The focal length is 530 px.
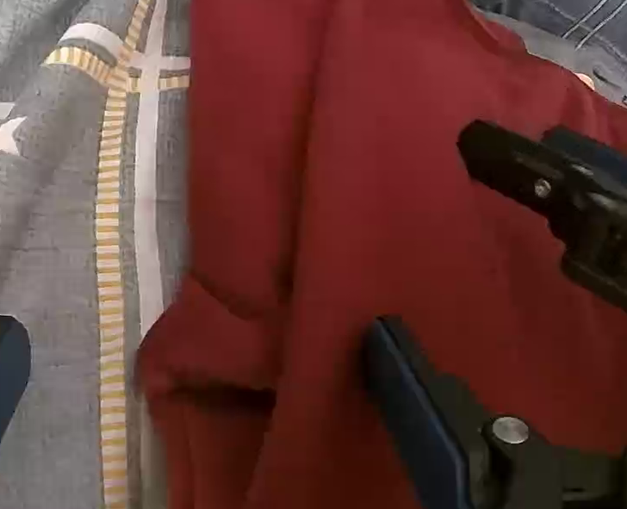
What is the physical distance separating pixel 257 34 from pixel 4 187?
0.271 feet

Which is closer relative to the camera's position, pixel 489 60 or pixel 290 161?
pixel 290 161

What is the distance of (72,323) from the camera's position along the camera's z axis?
0.115m

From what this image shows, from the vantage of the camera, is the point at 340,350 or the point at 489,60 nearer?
the point at 340,350

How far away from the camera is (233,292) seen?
121mm

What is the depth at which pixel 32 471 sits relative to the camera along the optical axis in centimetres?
9.9

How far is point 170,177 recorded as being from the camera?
0.461 ft

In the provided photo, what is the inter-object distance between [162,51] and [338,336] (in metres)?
0.106

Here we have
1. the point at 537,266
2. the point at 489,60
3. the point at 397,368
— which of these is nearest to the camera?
the point at 397,368

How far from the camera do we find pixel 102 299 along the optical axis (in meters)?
0.120

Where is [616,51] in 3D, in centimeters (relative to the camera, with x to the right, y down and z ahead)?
(22.3, -13.0, 31.2)

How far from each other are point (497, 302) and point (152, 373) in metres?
0.093

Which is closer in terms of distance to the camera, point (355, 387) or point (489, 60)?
point (355, 387)

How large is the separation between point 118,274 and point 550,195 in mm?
111

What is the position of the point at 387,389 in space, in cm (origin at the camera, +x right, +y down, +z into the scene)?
(1.6, 2.7, 10.5)

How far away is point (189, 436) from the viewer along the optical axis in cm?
11.2

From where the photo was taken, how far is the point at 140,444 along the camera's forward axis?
0.111 m

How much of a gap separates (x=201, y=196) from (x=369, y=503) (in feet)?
0.276

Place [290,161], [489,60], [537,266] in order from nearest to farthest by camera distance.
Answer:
1. [290,161]
2. [537,266]
3. [489,60]

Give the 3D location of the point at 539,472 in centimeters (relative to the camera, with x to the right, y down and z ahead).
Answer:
(3.6, 3.4, 7.2)

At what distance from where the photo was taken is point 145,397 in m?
0.116

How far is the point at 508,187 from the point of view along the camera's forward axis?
0.461ft

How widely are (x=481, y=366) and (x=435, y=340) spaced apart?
0.017 metres
